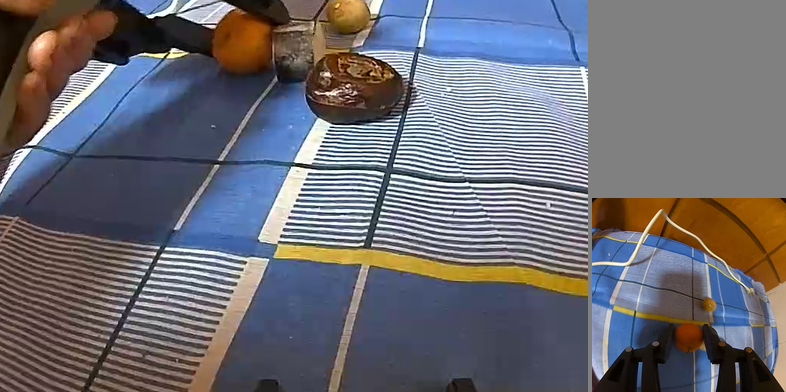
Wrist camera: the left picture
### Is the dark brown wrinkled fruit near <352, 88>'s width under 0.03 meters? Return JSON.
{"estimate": false}

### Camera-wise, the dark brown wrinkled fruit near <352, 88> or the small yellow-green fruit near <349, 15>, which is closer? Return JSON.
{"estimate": "dark brown wrinkled fruit"}

